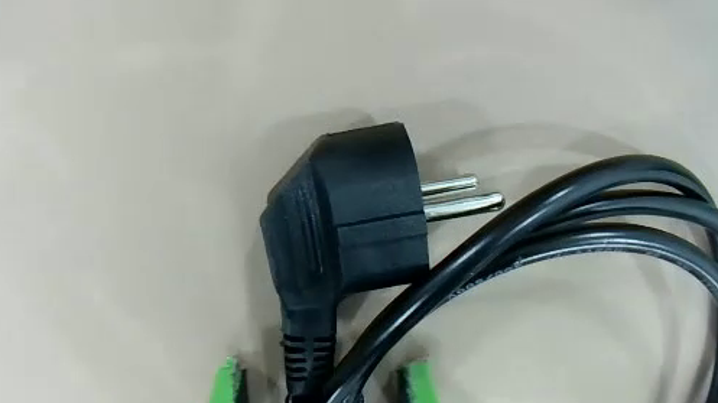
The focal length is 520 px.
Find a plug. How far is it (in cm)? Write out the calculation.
Position in the image: (348, 214)
Endpoints: (270, 271), (426, 246)
Size in pixels = sqrt((426 - 270)^2 + (271 - 246)^2) = 158 px
Real size ≈ 3.5 cm
Distance from the camera = focal length * real size / size in pixels = 520 * 3.5 / 158 = 11.5 cm
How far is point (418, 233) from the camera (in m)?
0.11
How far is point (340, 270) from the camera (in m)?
0.11
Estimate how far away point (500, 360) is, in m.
0.15
